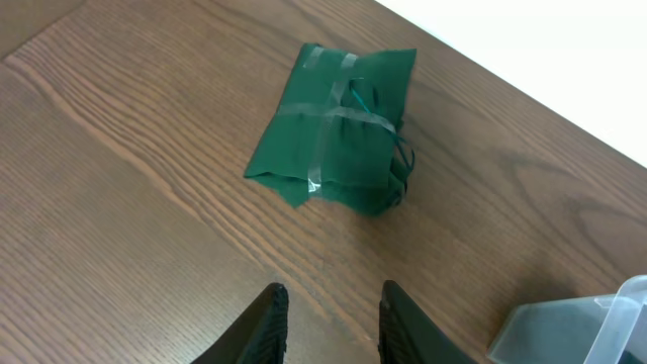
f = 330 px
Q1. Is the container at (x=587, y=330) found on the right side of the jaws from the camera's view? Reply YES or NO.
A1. YES.

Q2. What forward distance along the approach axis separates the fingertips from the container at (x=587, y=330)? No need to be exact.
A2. 8 centimeters.

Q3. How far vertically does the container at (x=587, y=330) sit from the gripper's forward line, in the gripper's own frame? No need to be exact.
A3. Down: 11 centimeters.

